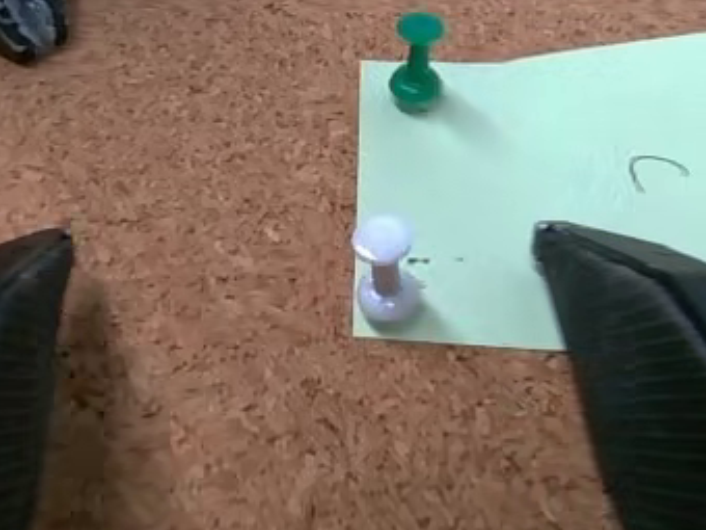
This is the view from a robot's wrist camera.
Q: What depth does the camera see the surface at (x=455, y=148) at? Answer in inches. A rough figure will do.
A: 5 inches.
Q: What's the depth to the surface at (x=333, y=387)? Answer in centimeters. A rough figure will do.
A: 10 centimeters.
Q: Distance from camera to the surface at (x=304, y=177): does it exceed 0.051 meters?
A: Yes.
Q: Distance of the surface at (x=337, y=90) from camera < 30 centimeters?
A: Yes.
